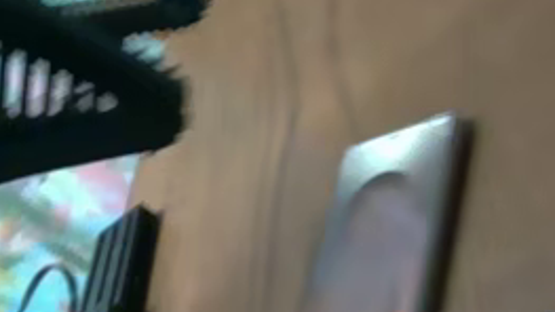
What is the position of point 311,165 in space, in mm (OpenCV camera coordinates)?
(19, 6, 451)

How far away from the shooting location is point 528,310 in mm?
282

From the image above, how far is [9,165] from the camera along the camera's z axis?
0.137 m

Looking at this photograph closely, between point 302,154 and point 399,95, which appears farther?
point 302,154

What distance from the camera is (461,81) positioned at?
0.390m

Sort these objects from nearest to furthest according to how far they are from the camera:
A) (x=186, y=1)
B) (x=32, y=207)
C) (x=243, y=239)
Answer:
(x=186, y=1)
(x=243, y=239)
(x=32, y=207)

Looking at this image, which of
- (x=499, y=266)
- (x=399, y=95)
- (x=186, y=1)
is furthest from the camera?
(x=399, y=95)

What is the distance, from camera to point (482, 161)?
34.5 centimetres

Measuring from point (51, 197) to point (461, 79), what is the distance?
0.868m

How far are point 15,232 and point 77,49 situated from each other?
3.731 ft

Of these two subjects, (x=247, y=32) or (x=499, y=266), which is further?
(x=247, y=32)

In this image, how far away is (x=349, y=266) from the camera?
0.354 meters

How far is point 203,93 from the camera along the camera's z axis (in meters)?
0.664

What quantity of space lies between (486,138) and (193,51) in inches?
18.18

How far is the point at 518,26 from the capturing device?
1.256 feet

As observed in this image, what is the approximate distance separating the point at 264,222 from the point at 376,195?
0.104m

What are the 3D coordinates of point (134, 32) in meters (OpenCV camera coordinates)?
(-0.048, -0.041, 0.223)

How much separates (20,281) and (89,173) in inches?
13.17

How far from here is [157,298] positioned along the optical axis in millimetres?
498

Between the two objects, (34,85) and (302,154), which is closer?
(34,85)

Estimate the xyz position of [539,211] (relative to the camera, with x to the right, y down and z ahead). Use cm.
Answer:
(10.5, 2.3, 30.6)

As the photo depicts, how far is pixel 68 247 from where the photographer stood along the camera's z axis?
1186 millimetres

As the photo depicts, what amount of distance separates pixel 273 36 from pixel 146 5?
15.65 inches
